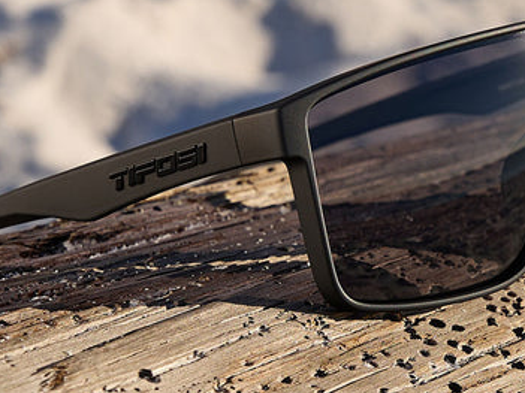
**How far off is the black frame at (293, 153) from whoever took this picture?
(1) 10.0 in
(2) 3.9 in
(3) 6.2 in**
1

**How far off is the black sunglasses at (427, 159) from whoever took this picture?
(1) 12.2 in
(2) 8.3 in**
1

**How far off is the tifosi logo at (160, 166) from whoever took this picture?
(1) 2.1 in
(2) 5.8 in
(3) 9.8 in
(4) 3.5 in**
3

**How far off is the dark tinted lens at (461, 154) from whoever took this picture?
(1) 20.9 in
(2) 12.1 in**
2

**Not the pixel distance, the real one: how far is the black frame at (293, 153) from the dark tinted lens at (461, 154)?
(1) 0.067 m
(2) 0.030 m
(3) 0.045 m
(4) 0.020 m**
1

